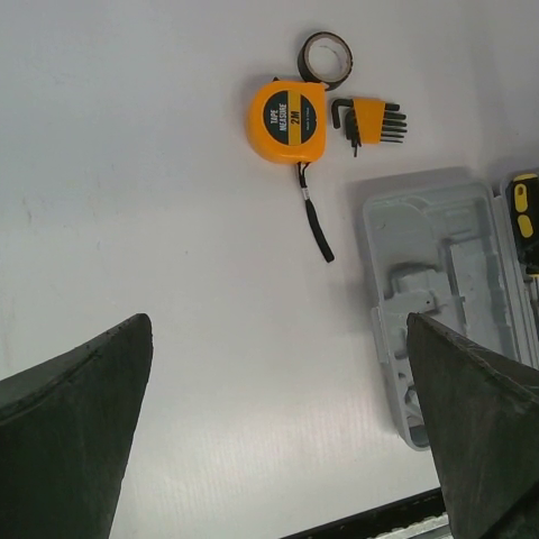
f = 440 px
Which way would a fan aimed from the tape measure at (288, 109) at the black-and-yellow screwdriver at (530, 207) push the air, right or left as seen by the camera? Answer: Right
Of the tape measure at (288, 109) or the black-and-yellow screwdriver at (530, 207), which would a left-moving sweep hit last? Answer: The tape measure
